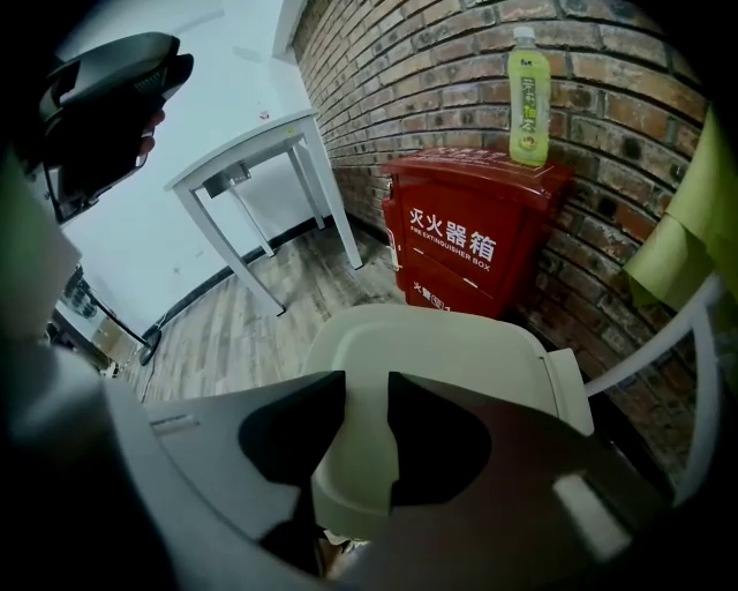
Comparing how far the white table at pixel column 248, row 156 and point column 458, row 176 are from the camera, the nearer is point column 458, row 176.
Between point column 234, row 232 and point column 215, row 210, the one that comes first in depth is point column 215, row 210.
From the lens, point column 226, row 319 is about 93.4 cm away.
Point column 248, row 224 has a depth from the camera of 116.4 cm.
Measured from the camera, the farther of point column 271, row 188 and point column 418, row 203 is point column 271, row 188.
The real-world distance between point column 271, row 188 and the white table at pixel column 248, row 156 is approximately 85.0 cm.
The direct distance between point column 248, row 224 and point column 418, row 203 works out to 137.8 cm.
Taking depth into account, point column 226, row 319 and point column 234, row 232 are 71.2 cm apart.
